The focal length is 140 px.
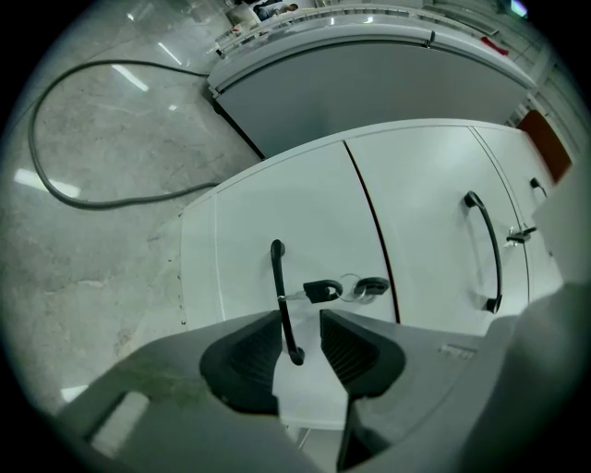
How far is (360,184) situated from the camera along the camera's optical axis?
4.43 inches

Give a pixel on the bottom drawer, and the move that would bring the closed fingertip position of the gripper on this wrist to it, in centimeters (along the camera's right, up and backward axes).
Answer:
(235, 231), offset (-7.9, 6.3, -3.7)

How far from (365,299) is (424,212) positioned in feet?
0.284

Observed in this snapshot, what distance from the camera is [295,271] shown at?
0.386 ft

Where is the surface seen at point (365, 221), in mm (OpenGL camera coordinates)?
(53, 15, -106)

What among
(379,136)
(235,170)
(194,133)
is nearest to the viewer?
(379,136)

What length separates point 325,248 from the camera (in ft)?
0.371

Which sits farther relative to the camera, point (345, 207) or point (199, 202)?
point (199, 202)

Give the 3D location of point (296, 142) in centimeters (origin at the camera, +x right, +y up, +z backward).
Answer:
(-0.9, 39.0, -49.3)

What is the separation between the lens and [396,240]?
9.6cm

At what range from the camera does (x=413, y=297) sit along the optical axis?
0.277ft

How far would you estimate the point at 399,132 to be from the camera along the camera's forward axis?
107 millimetres

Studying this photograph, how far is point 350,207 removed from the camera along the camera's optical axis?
0.112m

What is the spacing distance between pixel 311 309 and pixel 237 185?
16.0cm

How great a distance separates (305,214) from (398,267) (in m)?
0.088

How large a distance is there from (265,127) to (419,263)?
1.808 ft

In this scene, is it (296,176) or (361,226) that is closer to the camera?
(361,226)

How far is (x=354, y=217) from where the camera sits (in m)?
0.110
